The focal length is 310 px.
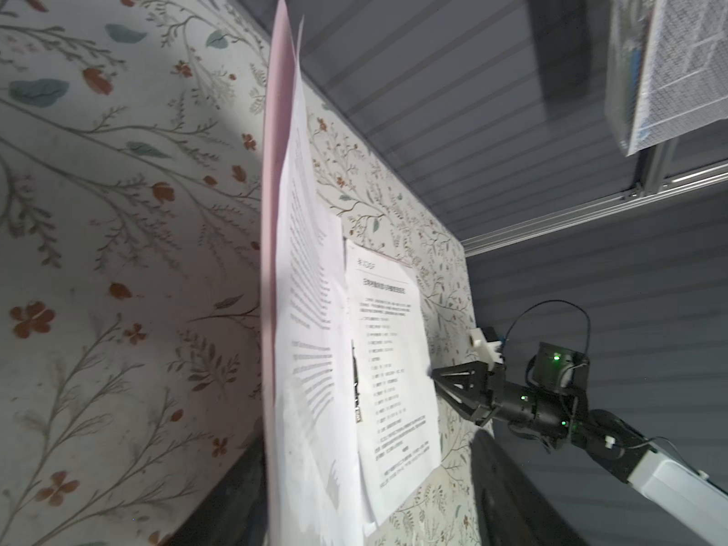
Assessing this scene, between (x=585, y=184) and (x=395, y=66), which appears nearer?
(x=395, y=66)

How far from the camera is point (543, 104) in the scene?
0.510 m

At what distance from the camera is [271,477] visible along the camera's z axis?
79 mm

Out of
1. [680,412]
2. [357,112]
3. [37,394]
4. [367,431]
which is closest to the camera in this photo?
[37,394]

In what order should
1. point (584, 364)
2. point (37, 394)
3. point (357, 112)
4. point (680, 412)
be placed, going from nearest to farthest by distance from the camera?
1. point (37, 394)
2. point (584, 364)
3. point (357, 112)
4. point (680, 412)

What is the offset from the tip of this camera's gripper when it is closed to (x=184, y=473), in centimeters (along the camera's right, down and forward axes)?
(-11.6, 6.9, 10.4)

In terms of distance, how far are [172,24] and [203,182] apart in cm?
13.3

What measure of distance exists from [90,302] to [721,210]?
106.7 cm

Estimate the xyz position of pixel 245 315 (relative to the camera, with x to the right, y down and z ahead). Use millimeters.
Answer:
(-98, 33, 260)

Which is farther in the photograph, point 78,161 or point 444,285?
point 444,285

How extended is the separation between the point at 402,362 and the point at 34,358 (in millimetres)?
380

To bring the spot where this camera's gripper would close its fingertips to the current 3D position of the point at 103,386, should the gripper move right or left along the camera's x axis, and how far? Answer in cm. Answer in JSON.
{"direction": "left", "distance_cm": 14.8}

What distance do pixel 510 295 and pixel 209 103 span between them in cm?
83.5

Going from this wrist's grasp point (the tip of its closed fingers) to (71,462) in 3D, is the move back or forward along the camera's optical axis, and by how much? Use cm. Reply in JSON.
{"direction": "forward", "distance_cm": 6.5}

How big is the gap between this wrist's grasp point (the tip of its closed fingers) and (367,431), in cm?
28.3

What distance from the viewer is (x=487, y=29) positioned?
1.326 feet

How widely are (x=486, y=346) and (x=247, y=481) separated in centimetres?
50.4

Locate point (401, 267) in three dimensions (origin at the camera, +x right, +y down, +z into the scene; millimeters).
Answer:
(65, -8, 524)

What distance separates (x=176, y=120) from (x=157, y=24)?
7.8 centimetres

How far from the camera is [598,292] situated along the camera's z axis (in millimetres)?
746

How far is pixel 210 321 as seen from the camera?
0.234 metres

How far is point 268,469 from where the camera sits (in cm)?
7.9

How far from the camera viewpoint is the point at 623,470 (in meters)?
0.381

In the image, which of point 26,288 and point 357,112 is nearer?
point 26,288

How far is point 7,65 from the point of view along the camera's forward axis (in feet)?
0.575

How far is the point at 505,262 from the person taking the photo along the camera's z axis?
2.952 feet

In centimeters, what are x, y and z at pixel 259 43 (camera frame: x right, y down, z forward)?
(-11.9, -24.5, 35.4)
